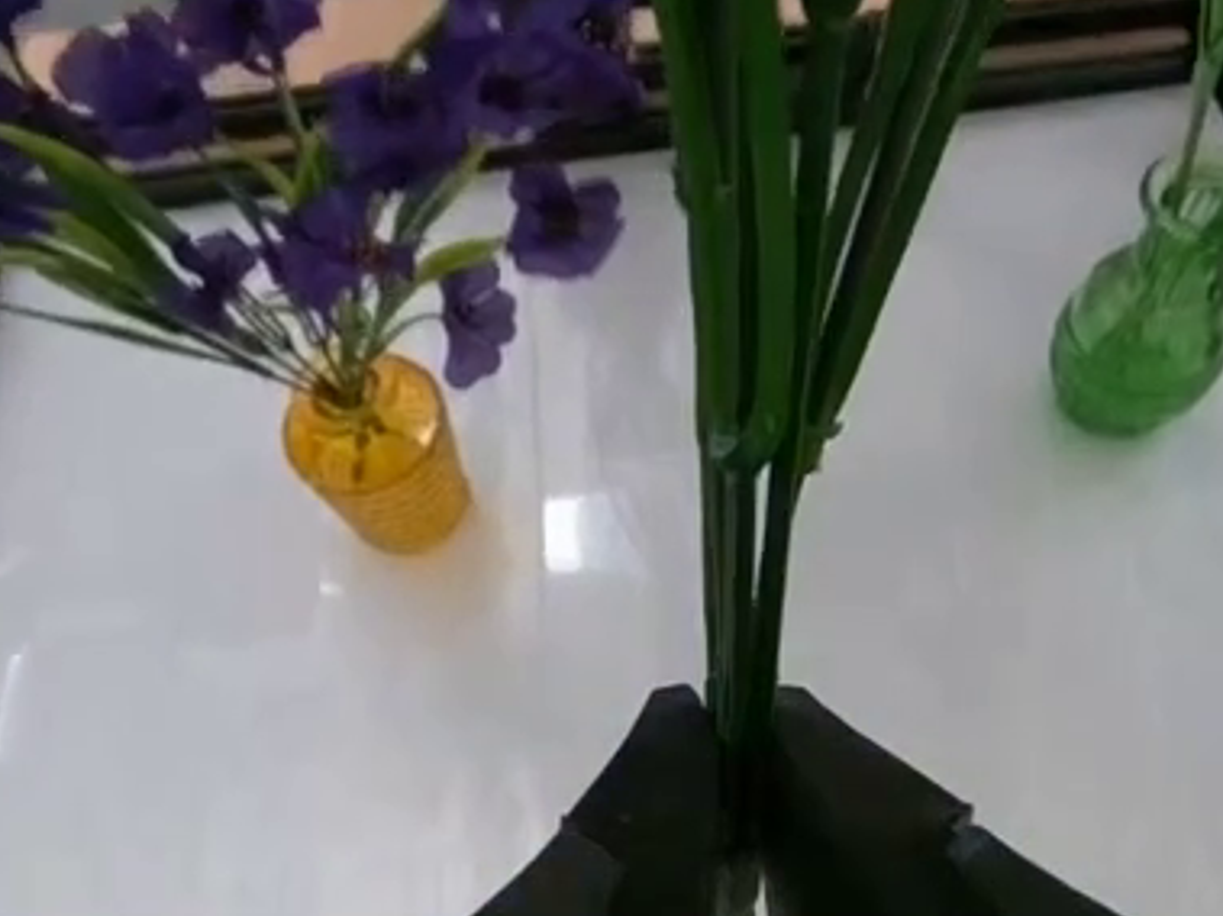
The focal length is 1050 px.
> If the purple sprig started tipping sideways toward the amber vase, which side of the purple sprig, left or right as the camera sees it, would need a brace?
left
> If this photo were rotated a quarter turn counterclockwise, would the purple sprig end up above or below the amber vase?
above
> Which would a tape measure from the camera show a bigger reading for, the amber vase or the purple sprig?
the amber vase
